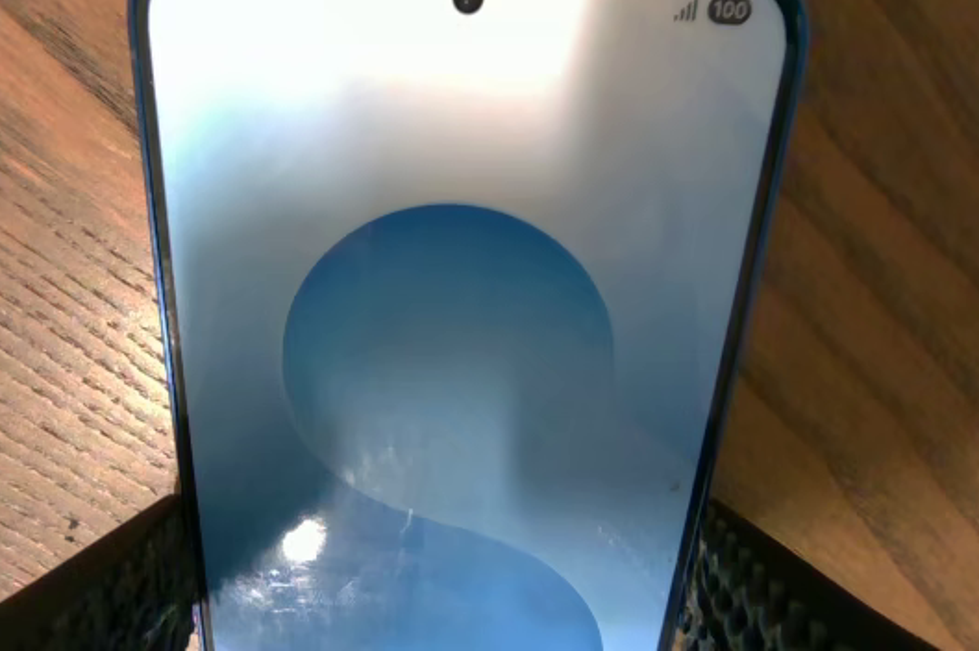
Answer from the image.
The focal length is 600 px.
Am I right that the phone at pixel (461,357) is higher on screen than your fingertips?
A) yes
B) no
A

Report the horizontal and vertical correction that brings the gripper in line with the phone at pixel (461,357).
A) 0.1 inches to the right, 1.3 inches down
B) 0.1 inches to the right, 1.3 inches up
B

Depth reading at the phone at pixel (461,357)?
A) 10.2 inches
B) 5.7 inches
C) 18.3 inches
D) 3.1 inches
D

